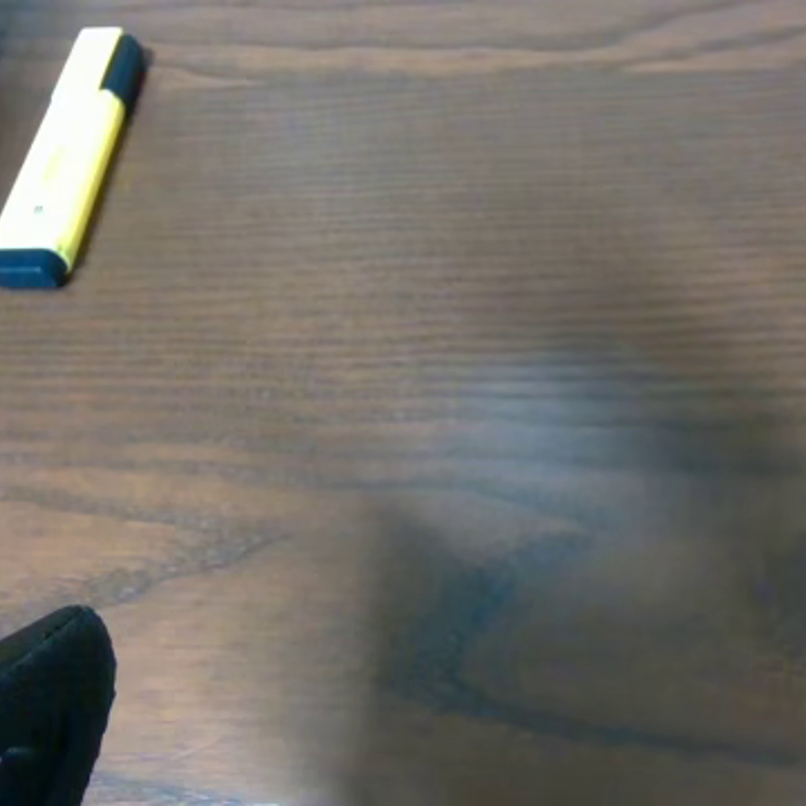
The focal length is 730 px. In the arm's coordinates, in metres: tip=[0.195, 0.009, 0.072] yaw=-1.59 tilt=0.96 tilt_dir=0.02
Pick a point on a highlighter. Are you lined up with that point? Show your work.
Highlighter: pixel (66, 155)
Spot straight below the gripper: (472, 733)
Error right in the picture ~ -0.137 m
Error up in the picture ~ 0.176 m
Picture right, in the arm's axes = (cos(yaw), sin(yaw)) = (cos(-1.59), sin(-1.59)) = (-0.019, -1.000)
Picture up, in the arm's axes = (-sin(yaw), cos(yaw)) = (1.000, -0.019)
Move = error right * picture right + error up * picture up = -0.137 * (-0.019, -1.000) + 0.176 * (1.000, -0.019) = (0.179, 0.134) m
New position = tip + move = (0.195, 0.009) + (0.179, 0.134) = (0.374, 0.143) m
Distance to move = sqrt(0.179**2 + 0.134**2) = 0.224 m
Lined up (within 0.02 m)? 0.224 >= 0.02, so no
